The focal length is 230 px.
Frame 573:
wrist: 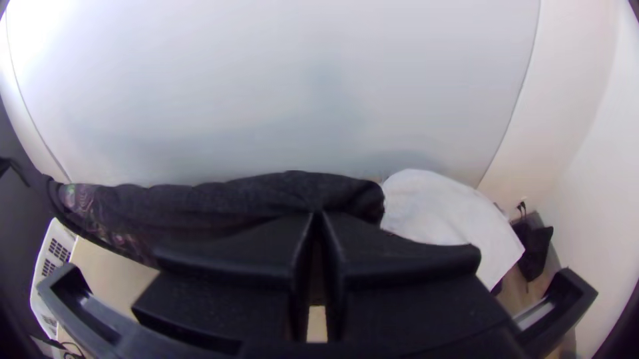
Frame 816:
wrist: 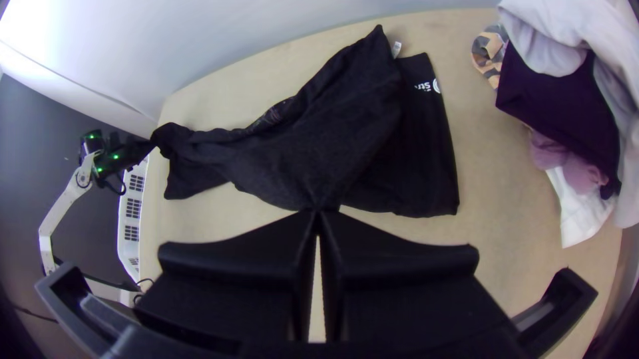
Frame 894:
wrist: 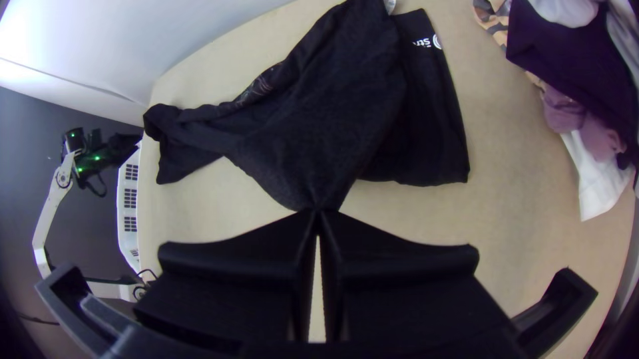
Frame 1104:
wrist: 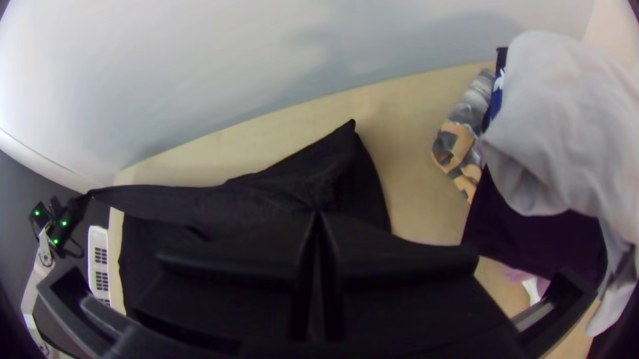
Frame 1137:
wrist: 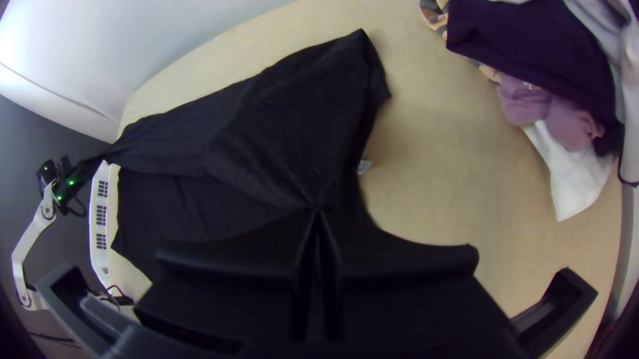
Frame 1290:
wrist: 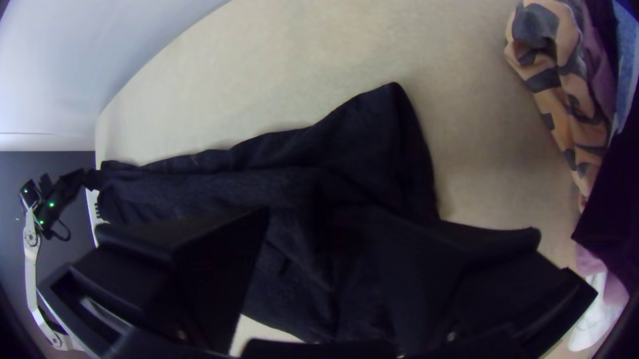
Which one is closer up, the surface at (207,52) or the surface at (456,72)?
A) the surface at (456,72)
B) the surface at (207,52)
A

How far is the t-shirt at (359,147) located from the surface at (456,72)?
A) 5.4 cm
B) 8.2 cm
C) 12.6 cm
B

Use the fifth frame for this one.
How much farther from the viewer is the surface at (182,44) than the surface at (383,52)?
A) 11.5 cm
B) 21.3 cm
B

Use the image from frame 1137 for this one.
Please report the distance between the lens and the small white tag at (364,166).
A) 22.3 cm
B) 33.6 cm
A

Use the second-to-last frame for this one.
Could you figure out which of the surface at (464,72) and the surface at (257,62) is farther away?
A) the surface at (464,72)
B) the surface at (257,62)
B

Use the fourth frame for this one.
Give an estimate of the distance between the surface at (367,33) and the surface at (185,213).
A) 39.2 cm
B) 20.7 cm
A

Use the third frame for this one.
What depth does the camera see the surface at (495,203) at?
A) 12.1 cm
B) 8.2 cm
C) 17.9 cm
C

